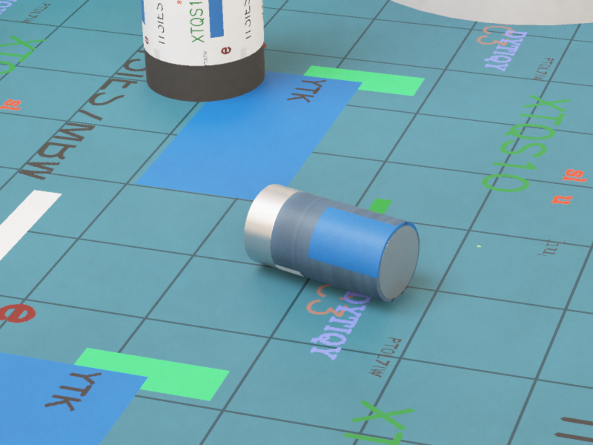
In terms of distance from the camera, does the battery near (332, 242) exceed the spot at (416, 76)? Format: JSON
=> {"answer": false}
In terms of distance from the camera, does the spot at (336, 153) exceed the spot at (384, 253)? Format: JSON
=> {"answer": true}
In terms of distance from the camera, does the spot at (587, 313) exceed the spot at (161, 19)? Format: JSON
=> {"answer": false}
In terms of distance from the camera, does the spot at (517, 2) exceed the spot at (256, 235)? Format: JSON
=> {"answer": true}
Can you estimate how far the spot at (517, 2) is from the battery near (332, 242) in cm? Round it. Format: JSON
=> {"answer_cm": 23}
